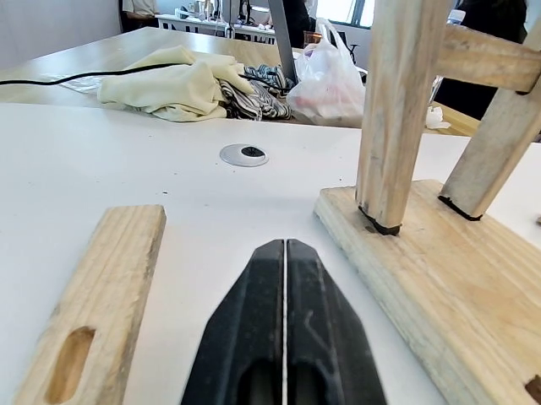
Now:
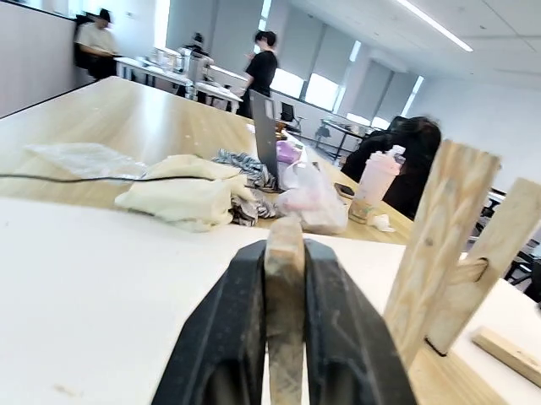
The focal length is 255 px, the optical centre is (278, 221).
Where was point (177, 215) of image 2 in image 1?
[153, 102]
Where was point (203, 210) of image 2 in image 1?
[180, 93]
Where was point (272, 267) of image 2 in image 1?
moved
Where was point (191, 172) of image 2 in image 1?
[170, 59]
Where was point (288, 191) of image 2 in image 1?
[301, 82]
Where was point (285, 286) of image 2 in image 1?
moved
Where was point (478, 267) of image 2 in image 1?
[535, 63]
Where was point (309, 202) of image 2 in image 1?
[327, 92]
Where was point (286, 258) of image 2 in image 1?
moved
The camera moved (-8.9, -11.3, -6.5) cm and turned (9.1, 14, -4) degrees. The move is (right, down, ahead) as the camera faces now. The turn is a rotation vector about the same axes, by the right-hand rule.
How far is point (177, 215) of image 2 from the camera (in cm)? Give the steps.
Same point in image 1: (153, 102)
Lens distortion: small
With the camera's turn undone = (153, 102) rotated by (-9.1, -14, 4) degrees = (85, 123)
Parallax in x = 85 - 177 = -92 px
Pixels from centre = 85 - 278 = -193 px
Depth = (focal length × move right - pixels from centre × move ahead) / parallax = (255 × (-8.9) - (-193) × (-6.5)) / (-92) = (-2269.5 - 1254.5) / (-92) = -3524 / (-92) = 38.3 cm
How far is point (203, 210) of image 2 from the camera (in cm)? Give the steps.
Same point in image 1: (180, 93)
Lens distortion: small
With the camera's turn undone = (180, 93) rotated by (-9.1, -14, 4) degrees = (119, 119)
Parallax in y = 119 - 210 = -91 px
Pixels from centre = 119 - 221 = -102 px
Depth = (focal length × move down - pixels from centre × move ahead) / parallax = (255 × (-11.3) - (-102) × (-6.5)) / (-91) = (-2881.5 - 663) / (-91) = -3544.5 / (-91) = 39.0 cm
